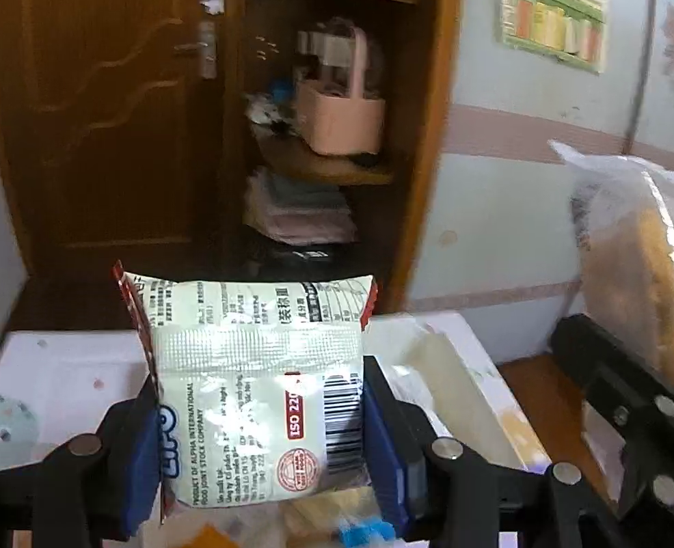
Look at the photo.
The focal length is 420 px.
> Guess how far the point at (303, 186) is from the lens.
Approximately 1.32 metres
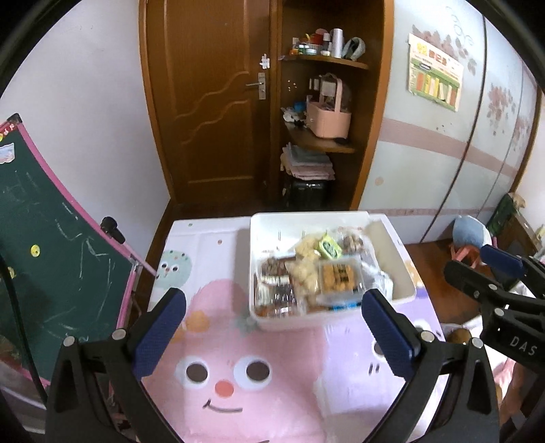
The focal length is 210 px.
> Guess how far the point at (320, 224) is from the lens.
Approximately 0.48 metres
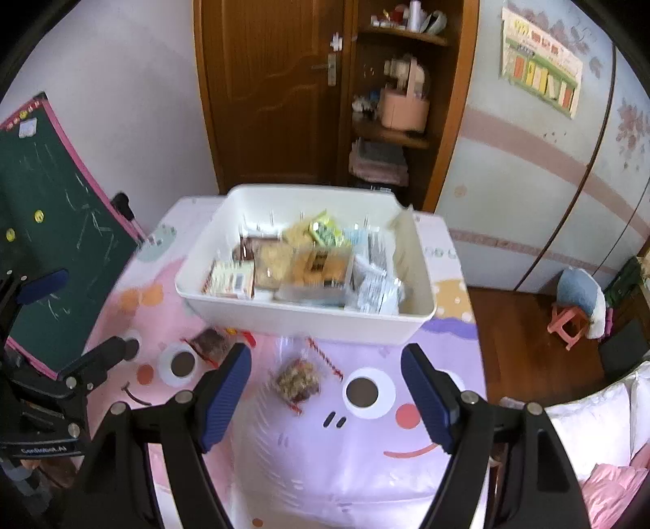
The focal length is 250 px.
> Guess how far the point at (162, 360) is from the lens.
Approximately 0.29 metres
